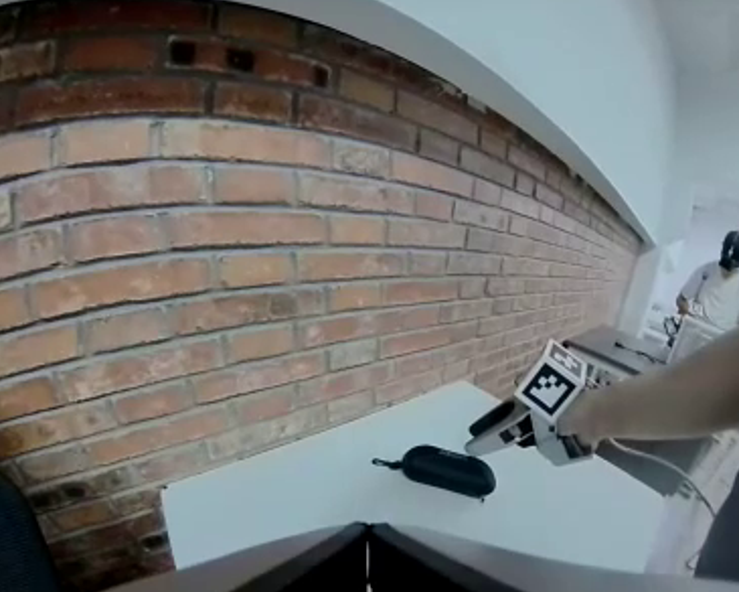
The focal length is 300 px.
the spot at (349, 536) z-depth (centimeters) = 8
range to the spot at (355, 343) (centimeters) = 59
Distance (the spot at (349, 536), the spot at (529, 144)) (centimeters) = 100
viewer distance to the spot at (296, 436) (centimeters) = 55
deeper of the spot at (529, 144) and the spot at (355, 157) = spot at (529, 144)
camera-to-spot at (304, 260) distance (centimeters) = 49
